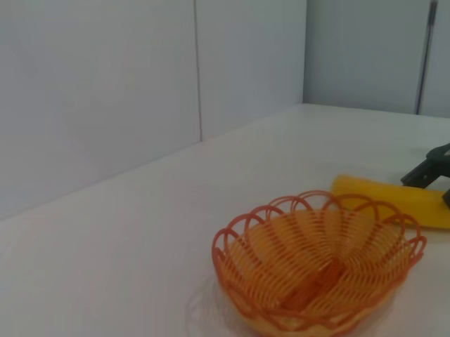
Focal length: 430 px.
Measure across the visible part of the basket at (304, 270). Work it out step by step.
Physical span ≈ 13.7 cm
Edges: (214, 263), (414, 263)
Apparent span = 414 − 214 = 200 px
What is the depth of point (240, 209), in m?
0.476
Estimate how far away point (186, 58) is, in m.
0.651
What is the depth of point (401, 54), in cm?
85.3
